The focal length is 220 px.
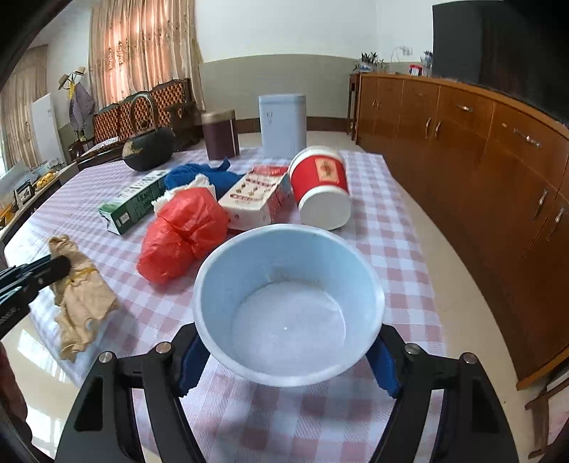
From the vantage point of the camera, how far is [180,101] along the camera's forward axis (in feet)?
5.945

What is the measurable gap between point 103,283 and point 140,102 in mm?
2798

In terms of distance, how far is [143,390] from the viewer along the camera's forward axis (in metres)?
0.101

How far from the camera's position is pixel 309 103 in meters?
2.103

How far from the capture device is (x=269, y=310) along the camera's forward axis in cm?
11.8

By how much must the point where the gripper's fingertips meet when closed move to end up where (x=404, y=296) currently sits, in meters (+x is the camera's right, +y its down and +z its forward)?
(0.095, 0.006, 0.028)

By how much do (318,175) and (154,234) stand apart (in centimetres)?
16.0

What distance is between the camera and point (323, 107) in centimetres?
213.6

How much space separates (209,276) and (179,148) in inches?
85.08

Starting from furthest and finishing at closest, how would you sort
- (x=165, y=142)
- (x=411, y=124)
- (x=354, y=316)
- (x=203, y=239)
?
(x=411, y=124)
(x=165, y=142)
(x=203, y=239)
(x=354, y=316)

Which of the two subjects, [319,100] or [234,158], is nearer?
[234,158]

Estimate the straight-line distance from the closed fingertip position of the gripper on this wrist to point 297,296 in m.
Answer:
0.011

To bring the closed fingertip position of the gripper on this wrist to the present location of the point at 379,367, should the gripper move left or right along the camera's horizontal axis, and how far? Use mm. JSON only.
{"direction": "right", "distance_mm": 40}

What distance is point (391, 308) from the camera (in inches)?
5.94

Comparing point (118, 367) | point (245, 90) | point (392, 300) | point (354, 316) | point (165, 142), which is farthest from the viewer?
point (245, 90)

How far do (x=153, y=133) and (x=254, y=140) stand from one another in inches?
75.05

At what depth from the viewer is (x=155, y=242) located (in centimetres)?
16.0

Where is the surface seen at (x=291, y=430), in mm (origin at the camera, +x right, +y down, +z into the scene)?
(3, 105, 91)

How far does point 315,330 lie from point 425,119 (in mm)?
1282

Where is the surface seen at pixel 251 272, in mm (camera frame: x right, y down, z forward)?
(-20, 15, 120)

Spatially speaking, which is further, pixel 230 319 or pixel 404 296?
pixel 404 296

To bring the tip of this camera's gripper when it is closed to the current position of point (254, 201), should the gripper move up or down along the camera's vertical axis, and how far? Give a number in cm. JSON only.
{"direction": "up", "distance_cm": 8.0}

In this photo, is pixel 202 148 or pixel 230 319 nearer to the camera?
pixel 230 319

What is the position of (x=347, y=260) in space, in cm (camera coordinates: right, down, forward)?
(3.1, 0.8, 10.7)

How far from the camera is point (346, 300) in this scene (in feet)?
0.366

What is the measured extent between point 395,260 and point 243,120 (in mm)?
2586

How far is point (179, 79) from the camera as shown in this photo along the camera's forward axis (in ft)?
5.621
